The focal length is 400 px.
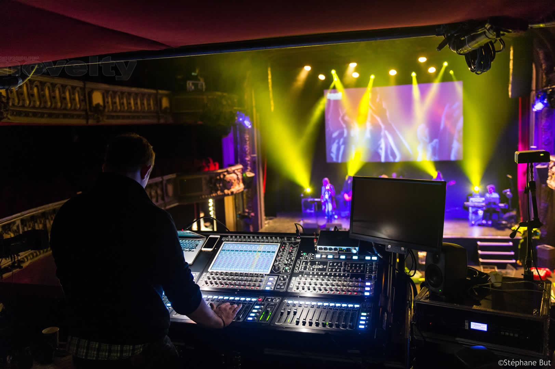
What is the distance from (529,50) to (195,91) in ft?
25.0

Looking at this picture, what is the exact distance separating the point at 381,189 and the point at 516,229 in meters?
0.82

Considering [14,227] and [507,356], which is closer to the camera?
[507,356]

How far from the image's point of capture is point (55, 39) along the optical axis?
1769 mm

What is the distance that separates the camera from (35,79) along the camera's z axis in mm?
5270

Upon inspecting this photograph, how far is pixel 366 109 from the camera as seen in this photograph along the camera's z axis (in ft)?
38.8

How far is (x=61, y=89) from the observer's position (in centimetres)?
598

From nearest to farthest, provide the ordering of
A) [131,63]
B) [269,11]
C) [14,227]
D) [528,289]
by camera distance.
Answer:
[269,11]
[528,289]
[14,227]
[131,63]

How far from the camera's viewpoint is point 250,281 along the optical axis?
2.31 meters

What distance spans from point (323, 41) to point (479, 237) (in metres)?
8.42

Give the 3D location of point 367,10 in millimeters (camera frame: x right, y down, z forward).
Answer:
(337, -651, 1499)

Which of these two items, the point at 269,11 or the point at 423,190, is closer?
the point at 269,11

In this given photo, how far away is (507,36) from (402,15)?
363 inches

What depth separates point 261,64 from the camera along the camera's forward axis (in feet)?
38.4

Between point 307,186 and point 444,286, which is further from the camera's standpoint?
point 307,186

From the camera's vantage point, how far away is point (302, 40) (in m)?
2.21

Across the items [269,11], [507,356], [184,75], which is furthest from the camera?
[184,75]

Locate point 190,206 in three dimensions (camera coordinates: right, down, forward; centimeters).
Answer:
(-237, 61, 1089)

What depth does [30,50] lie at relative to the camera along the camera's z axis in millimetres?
1969

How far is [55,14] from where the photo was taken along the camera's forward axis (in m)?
1.39

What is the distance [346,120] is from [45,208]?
8.88 m

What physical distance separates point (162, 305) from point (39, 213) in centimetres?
426

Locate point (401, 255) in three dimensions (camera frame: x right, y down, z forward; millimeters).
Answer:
(709, 403, 2285)
